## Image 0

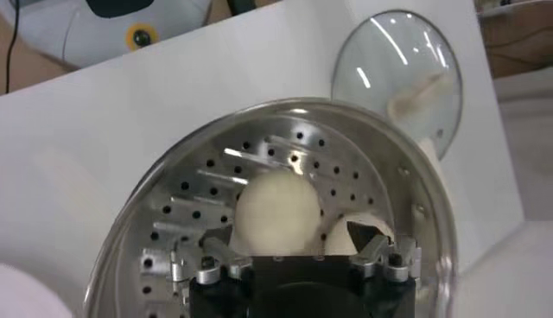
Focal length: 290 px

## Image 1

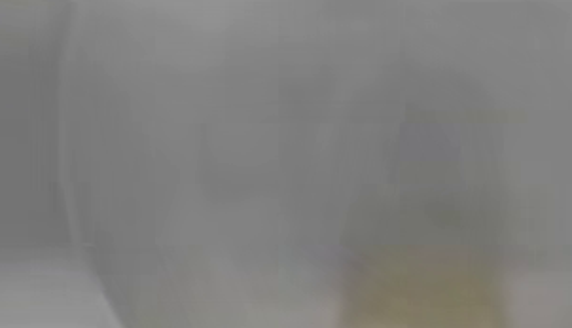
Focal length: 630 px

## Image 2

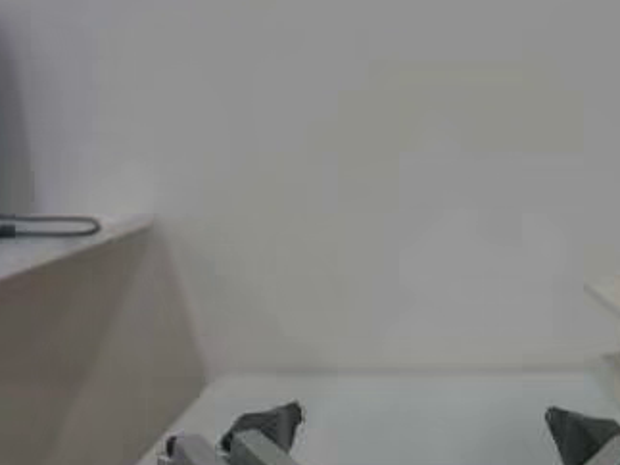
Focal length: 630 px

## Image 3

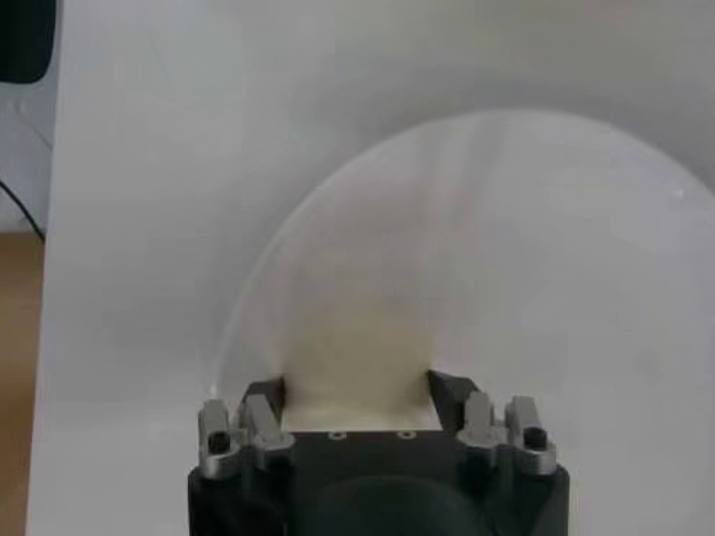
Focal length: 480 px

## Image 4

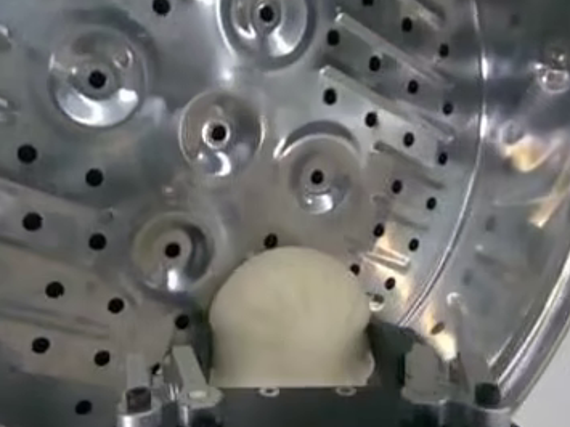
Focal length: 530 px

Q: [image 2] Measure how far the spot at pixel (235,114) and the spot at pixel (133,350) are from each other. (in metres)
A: around 0.332 m
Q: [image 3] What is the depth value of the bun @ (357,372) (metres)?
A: around 0.261 m
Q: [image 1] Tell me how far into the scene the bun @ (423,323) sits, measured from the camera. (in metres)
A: around 0.295 m
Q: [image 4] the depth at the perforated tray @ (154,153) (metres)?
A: around 0.204 m
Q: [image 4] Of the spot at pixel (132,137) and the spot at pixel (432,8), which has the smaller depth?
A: the spot at pixel (132,137)
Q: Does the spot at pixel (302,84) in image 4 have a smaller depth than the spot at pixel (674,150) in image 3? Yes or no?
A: yes
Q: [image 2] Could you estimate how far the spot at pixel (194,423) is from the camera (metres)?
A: around 0.698 m
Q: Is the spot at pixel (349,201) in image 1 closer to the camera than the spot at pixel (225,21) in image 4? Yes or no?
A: no
